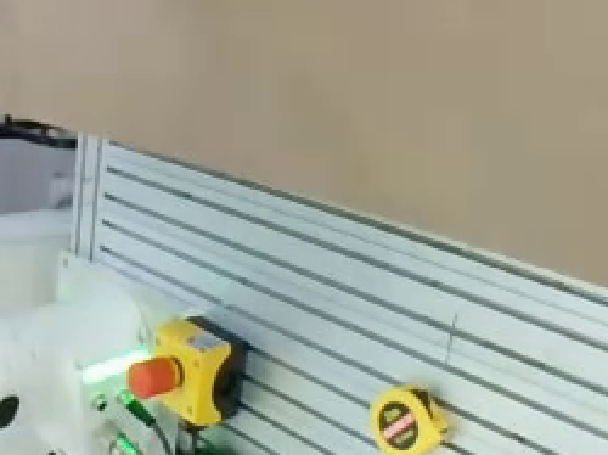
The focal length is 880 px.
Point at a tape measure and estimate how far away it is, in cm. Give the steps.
Location: (404, 417)
Edge pixels: (385, 391), (427, 454)
Apparent span = √((427 - 385)² + (454 - 391)²) = 76 px
Physical span ≈ 5.9 cm
Distance from the camera = focal length × physical span / apparent span = 880 × 5.9 / 76 = 68.3 cm
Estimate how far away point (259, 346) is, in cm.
82.2
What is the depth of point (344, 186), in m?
0.537
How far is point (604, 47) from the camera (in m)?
0.407
